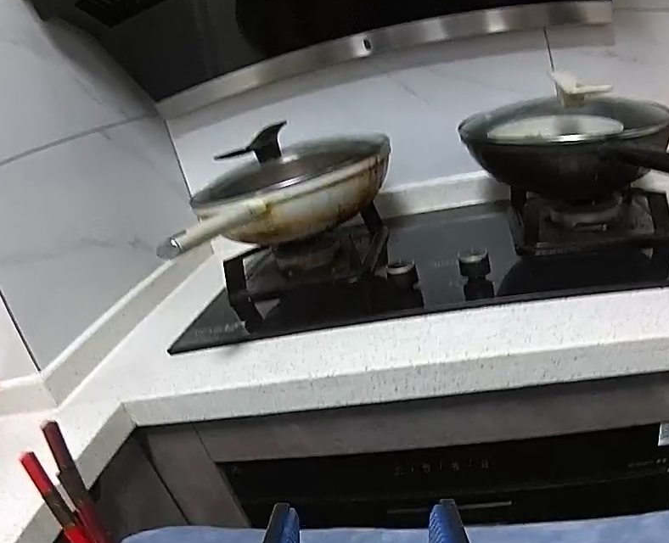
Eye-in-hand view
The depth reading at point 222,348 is 68.6 centimetres.
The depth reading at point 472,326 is 55.9 centimetres.
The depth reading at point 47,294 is 71.6 centimetres.
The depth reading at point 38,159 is 73.9 centimetres.
